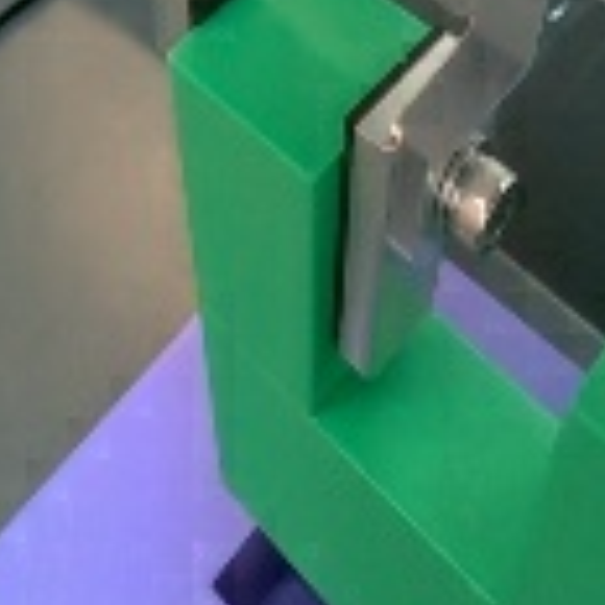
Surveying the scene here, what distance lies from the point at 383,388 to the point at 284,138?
50 millimetres

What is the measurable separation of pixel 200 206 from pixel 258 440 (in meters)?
0.049

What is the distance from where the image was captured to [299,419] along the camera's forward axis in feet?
0.512

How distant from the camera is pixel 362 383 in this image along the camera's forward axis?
0.157 metres

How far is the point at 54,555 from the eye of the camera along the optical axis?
0.259 metres

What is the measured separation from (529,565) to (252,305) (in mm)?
58

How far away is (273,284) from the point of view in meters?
0.138

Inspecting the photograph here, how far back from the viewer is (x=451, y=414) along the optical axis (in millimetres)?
153

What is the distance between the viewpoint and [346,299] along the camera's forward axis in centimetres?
13.5

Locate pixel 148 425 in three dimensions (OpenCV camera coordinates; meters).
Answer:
(-0.054, 0.032, 0.283)

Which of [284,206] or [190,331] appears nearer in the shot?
[284,206]

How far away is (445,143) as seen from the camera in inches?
4.43

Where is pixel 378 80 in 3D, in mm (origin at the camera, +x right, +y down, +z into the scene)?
(11, -25, 125)

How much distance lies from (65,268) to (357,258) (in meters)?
0.285

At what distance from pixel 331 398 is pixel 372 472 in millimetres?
14

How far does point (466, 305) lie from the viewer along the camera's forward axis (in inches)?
12.02

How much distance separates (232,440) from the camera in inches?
7.31

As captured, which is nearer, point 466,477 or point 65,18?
point 466,477

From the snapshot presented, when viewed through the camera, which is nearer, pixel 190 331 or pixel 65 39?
pixel 190 331

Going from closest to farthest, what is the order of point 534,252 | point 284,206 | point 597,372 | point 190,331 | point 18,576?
point 597,372 → point 284,206 → point 18,576 → point 190,331 → point 534,252

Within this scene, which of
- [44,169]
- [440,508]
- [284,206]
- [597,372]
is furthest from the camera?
[44,169]

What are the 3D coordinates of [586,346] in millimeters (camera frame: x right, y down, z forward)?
(123, 15, 359)
